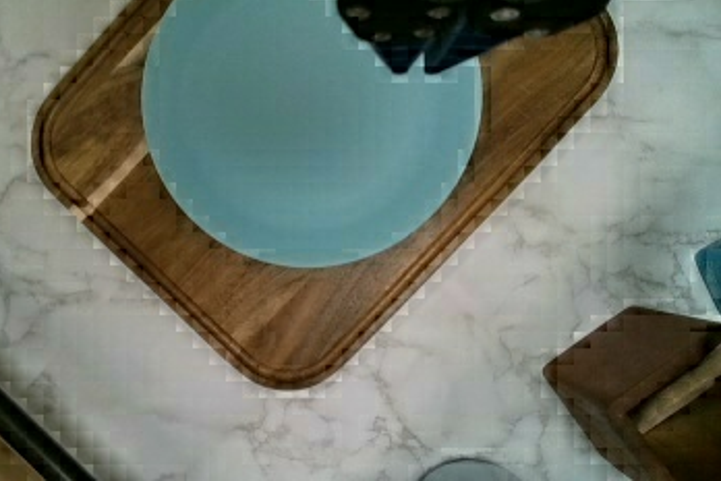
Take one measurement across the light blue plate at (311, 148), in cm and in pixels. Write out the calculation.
True size ≈ 24.4 cm
Edge pixels: (148, 61), (444, 197)
Apparent size = √((444 − 148)² + (197 − 61)²) = 326 px
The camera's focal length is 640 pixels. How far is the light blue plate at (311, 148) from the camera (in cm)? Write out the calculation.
Depth = focal length × true size / apparent size = 640 × 24.4 / 326 = 47.9 cm
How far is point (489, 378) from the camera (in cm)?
49.7
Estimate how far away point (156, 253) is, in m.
0.51
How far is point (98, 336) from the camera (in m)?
0.52
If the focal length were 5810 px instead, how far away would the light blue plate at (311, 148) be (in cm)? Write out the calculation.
Depth = focal length × true size / apparent size = 5810 × 24.4 / 326 = 434.9 cm
